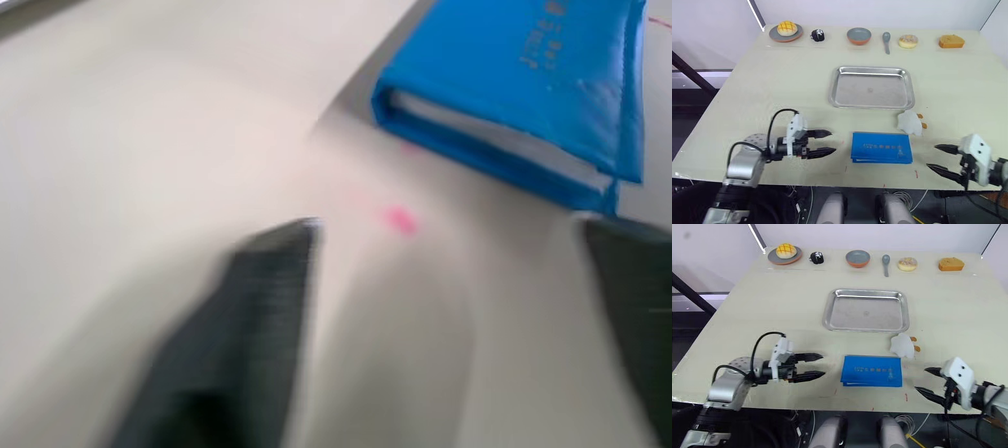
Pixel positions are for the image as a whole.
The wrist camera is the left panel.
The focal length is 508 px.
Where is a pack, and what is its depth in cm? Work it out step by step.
Pixel: (530, 50)
Opposite edges: (428, 12), (642, 103)
Size in pixels = sqrt((642 - 428)**2 + (103 - 12)**2) = 233 px
Physical size ~ 8.0 cm
Distance = focal length * physical size / size in pixels = 508 * 8.0 / 233 = 17.4 cm
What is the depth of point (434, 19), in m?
0.179
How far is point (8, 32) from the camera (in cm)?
14.7
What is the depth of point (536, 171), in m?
0.156
